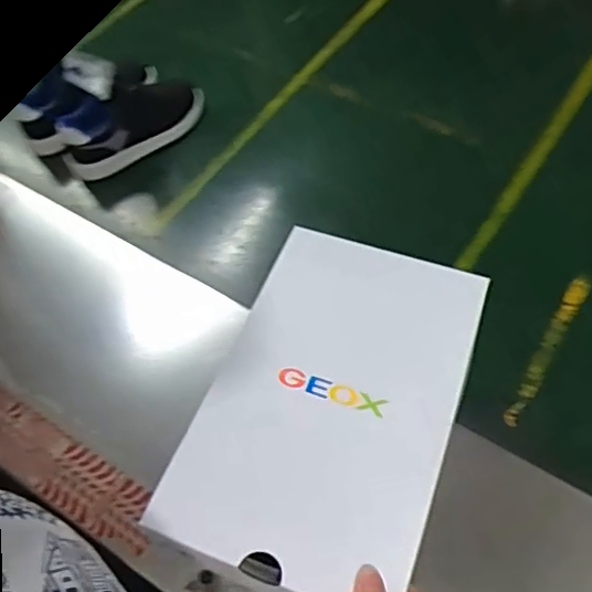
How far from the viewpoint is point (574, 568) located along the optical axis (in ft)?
1.930

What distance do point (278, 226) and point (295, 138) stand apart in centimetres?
16.0

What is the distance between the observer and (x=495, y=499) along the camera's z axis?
0.595 metres

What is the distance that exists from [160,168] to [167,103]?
3.53 inches

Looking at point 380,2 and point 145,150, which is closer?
point 145,150

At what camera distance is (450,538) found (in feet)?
2.072

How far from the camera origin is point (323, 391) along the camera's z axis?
47.8 cm

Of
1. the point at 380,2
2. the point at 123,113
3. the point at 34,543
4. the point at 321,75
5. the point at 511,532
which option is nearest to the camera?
the point at 34,543

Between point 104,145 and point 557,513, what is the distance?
2.217 ft

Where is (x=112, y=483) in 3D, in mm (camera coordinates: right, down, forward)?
(-173, 176, 584)

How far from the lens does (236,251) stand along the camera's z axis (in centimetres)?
75.9

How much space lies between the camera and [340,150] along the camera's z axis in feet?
2.970

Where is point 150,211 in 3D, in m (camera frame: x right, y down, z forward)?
(-0.196, -0.114, 0.836)

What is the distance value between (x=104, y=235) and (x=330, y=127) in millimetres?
332

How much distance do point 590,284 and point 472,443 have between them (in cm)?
26.2

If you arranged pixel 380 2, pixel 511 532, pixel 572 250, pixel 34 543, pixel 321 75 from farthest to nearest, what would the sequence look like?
1. pixel 380 2
2. pixel 321 75
3. pixel 572 250
4. pixel 511 532
5. pixel 34 543

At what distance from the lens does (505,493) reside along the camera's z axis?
58.7cm

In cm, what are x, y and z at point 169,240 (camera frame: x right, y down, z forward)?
(-16.0, -7.1, 78.6)

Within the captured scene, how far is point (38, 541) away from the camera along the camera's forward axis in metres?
0.290

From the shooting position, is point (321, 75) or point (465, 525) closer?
point (465, 525)

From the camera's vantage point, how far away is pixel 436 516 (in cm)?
62.5

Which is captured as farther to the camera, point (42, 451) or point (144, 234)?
point (144, 234)

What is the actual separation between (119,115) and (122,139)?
3.1cm
